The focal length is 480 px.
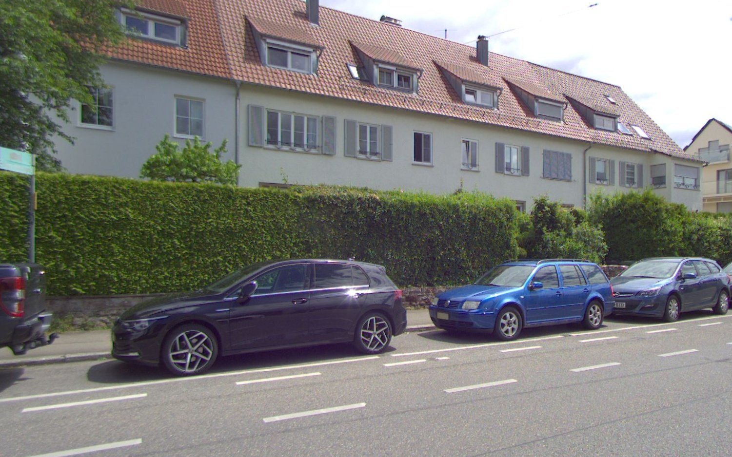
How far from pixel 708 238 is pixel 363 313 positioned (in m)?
17.9

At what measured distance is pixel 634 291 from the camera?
1065 centimetres

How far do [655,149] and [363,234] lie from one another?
26.4 meters

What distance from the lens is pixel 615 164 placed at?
95.1 feet

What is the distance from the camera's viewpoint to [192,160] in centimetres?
1387

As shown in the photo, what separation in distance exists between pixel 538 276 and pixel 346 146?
1206 cm

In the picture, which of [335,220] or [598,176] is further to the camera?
[598,176]

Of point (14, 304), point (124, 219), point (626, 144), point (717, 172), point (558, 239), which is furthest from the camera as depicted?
point (717, 172)

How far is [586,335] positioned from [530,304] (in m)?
1.13

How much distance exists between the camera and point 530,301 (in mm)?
8853

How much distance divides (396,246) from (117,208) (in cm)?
612

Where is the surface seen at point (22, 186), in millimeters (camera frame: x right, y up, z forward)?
(-6028, 690, 9109)

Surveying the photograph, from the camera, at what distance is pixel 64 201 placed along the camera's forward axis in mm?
9297

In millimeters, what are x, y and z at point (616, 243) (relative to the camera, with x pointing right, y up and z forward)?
(9865, -566, 18076)

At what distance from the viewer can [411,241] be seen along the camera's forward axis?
40.7 ft

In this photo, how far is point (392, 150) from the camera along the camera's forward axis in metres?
22.0

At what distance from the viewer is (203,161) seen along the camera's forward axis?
1403 cm

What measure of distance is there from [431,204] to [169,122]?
10.6 meters

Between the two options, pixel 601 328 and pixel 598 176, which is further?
pixel 598 176

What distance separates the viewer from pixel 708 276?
11.8 m

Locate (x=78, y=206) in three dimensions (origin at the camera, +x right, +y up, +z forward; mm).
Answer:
(-5247, 381, 9369)

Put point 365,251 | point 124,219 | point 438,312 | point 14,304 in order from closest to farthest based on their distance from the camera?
point 14,304 → point 438,312 → point 124,219 → point 365,251
